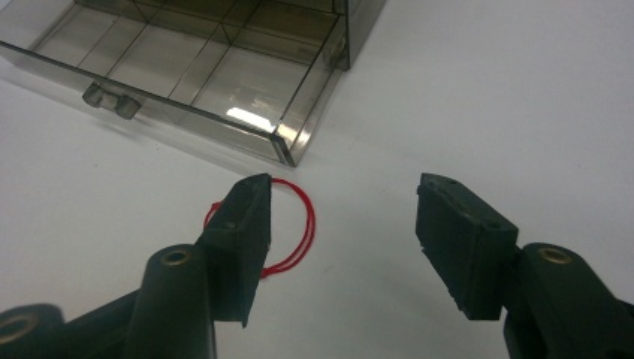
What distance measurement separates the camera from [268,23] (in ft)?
0.704

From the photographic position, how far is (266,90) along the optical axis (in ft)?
0.645

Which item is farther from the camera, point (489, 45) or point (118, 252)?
point (489, 45)

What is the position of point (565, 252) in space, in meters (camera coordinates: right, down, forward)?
(0.052, 0.015, 0.067)

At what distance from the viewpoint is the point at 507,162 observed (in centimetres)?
16.1

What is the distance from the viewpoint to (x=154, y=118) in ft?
0.643

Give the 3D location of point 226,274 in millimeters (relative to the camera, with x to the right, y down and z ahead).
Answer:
(-20, 21, 71)

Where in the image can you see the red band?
(295, 228)

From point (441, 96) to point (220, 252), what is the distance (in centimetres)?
15.7

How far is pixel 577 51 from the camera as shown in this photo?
0.185 metres

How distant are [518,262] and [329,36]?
14.0 cm

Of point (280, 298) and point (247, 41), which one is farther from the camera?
point (247, 41)

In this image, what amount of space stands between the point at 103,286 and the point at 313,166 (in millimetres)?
118

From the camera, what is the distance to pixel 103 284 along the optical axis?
0.157 meters

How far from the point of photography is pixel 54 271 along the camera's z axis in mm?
163

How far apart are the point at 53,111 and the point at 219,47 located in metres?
0.116

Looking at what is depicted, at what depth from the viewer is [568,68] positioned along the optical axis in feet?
0.594

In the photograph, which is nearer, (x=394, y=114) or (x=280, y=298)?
(x=280, y=298)
